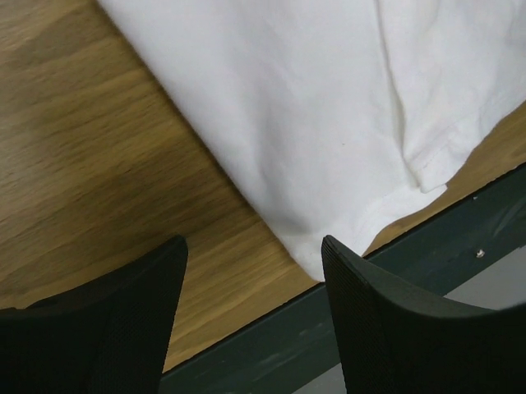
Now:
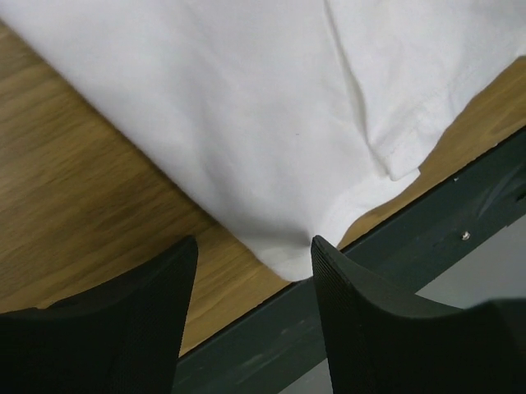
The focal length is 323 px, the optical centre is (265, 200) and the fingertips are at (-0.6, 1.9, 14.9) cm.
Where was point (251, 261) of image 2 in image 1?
[285, 260]
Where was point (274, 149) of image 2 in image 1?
[322, 156]
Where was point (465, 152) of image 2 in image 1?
[486, 172]
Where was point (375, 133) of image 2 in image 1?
[410, 148]
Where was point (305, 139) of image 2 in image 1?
[349, 149]
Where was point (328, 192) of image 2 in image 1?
[363, 199]
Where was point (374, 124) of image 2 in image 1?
[410, 139]
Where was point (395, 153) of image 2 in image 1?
[427, 168]
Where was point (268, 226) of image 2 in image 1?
[307, 228]
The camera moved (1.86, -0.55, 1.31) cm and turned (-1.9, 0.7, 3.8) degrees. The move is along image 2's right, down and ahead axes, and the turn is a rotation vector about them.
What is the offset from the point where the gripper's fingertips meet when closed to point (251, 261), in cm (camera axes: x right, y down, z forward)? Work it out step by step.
Match in image 1: (285, 260)
Lens distortion: small
Without the rotation = (285, 260) rotated by (1.9, -0.7, -3.8) degrees = (284, 248)
Disparity in x = 284 - 251 = 33 px
Pixels from centre = 284 - 265 = 19 px
Depth = (focal length × move right - pixels from centre × move ahead) / disparity = (323 × 1.86 - 19 × 1.31) / 33 = (600.78 - 24.89) / 33 = 575.89 / 33 = 17.5 cm
Right of the camera = (x - centre x) × depth / focal length = (251 - 265) × 17.5 / 323 = -0.8 cm
Down from the camera = (y - centre y) × depth / focal length = (261 - 200) × 17.5 / 323 = 3.3 cm
Offset = (right, down, depth) - fingertips = (-0.8, 3.3, 17.5) - (-0.6, 1.9, 14.9) = (-0.2, 1.4, 2.6) cm
Would the fingertips close on that exact spot? no
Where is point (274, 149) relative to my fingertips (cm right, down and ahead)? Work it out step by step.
Match in image 1: (322, 156)
Lens distortion: small
Without the rotation = (322, 156) rotated by (1.9, -0.7, -3.8) degrees = (315, 142)
Disparity in x = 315 - 274 = 41 px
Pixels from centre = 315 - 265 = 50 px
Depth = (focal length × move right - pixels from centre × move ahead) / disparity = (323 × 1.86 - 50 × 1.31) / 41 = (600.78 - 65.5) / 41 = 535.28 / 41 = 13.1 cm
Right of the camera = (x - centre x) × depth / focal length = (274 - 265) × 13.1 / 323 = 0.4 cm
Down from the camera = (y - centre y) × depth / focal length = (149 - 200) × 13.1 / 323 = -2.1 cm
Offset = (right, down, depth) - fingertips = (0.4, -2.1, 13.1) - (-0.6, 1.9, 14.9) = (1.0, -4.0, -1.8) cm
Would the fingertips close on that exact spot? no
